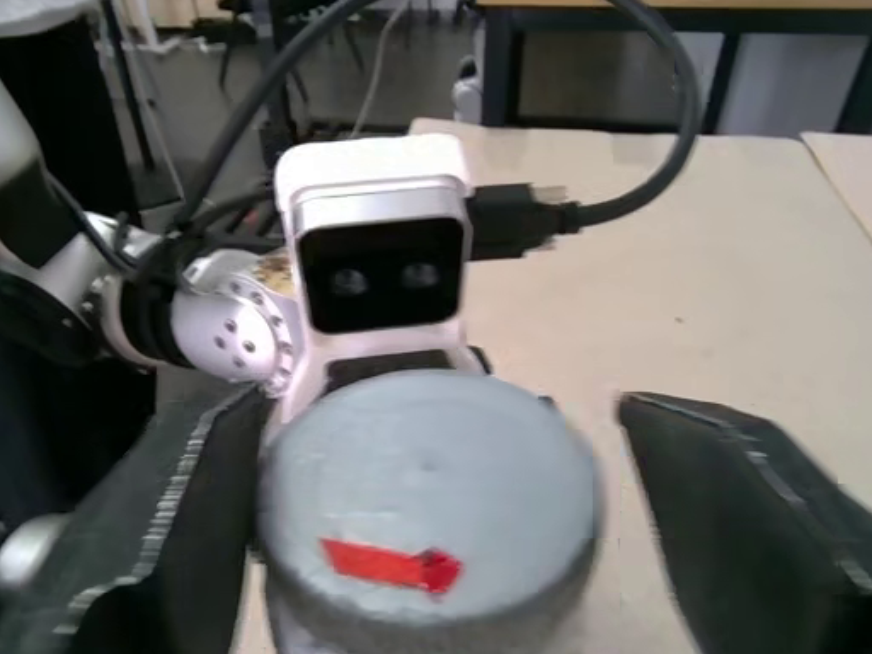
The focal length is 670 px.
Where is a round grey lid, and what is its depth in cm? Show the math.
Location: (407, 465)
Edge pixels: (261, 530), (598, 509)
Size in the image = sqrt((598 - 261)^2 + (530 - 509)^2) = 338 px
Real size: about 4.4 cm
Depth = focal length * real size / size in the image = 670 * 4.4 / 338 = 8.7 cm
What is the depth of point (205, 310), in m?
0.29
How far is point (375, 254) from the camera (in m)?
0.16
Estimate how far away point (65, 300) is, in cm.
33.0
